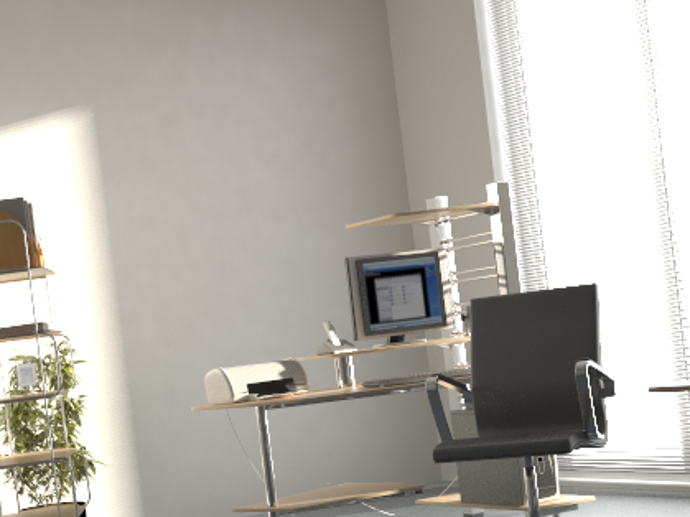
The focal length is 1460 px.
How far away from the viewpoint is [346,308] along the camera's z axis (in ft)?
27.8

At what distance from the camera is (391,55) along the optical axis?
883 cm

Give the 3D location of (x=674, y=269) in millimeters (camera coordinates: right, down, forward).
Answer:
(1543, 61, 7147)

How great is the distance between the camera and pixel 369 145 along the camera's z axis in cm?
869

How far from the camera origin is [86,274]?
25.1ft

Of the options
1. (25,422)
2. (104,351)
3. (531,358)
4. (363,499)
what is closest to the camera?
(531,358)

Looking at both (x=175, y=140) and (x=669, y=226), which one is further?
(x=175, y=140)

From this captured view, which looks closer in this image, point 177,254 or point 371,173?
point 177,254

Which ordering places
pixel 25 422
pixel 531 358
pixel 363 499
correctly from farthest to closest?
pixel 25 422 → pixel 363 499 → pixel 531 358

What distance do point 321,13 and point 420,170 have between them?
1.06m

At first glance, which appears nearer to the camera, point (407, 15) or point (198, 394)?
point (198, 394)

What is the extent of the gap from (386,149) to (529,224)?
114 cm

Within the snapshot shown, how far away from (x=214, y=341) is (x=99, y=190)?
3.43ft

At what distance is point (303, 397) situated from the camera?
19.7 feet

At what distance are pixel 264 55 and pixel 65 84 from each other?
1.23 metres

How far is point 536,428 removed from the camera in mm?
5543

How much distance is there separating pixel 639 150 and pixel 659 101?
0.27 metres

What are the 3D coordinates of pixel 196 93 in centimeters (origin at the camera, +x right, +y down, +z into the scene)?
(-82, -91, 811)

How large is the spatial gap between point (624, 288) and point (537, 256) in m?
0.65

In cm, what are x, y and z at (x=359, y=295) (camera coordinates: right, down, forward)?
(6, 17, 663)

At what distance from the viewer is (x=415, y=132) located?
869 centimetres

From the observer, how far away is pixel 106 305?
7.68 meters

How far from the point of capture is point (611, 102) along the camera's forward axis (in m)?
7.61
